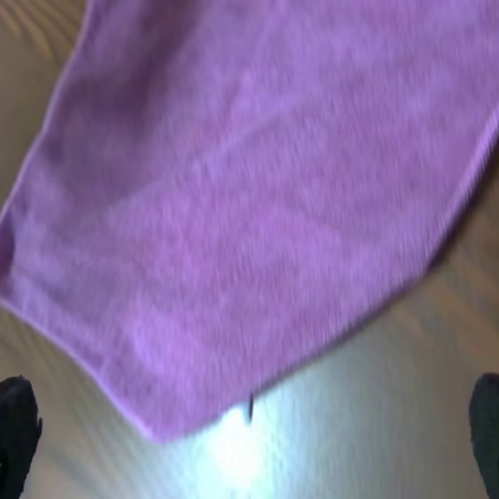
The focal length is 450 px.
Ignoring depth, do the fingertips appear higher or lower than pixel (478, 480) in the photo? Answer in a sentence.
In the photo, the fingertips appear higher than pixel (478, 480).
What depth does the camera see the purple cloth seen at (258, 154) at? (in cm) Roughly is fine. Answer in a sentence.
The range from the camera to the purple cloth seen at (258, 154) is 24 cm.
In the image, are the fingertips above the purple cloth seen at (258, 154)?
No.
